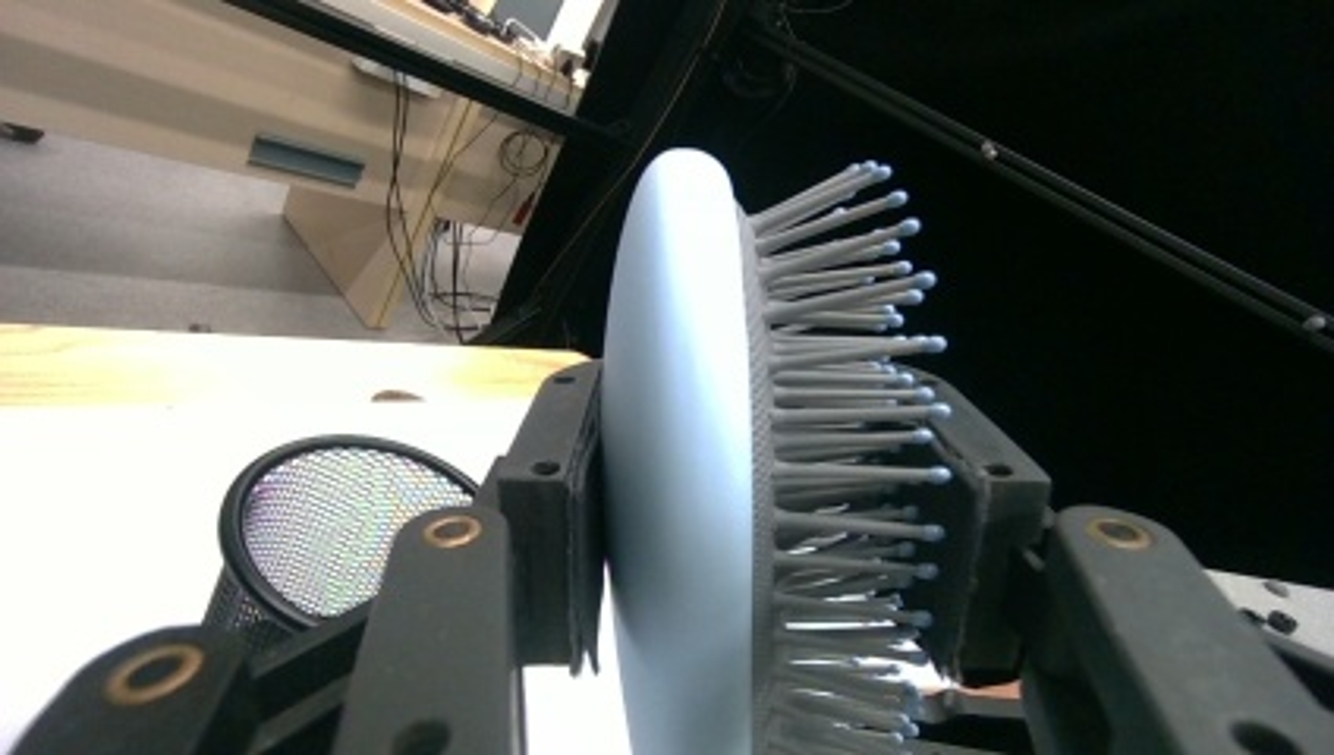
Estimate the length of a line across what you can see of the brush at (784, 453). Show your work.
Real size ≈ 4.1 cm
Edge pixels: (605, 453), (929, 453)
Size in the image = 929 - 605 = 324 px
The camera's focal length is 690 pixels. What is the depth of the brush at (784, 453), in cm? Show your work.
Distance = focal length × real size / size in the image = 690 × 4.1 / 324 = 8.7 cm
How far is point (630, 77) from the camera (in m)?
1.343
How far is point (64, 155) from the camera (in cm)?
161.4
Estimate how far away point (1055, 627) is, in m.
0.072
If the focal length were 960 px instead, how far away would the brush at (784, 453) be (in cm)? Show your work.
Distance = focal length × real size / size in the image = 960 × 4.1 / 324 = 12.1 cm
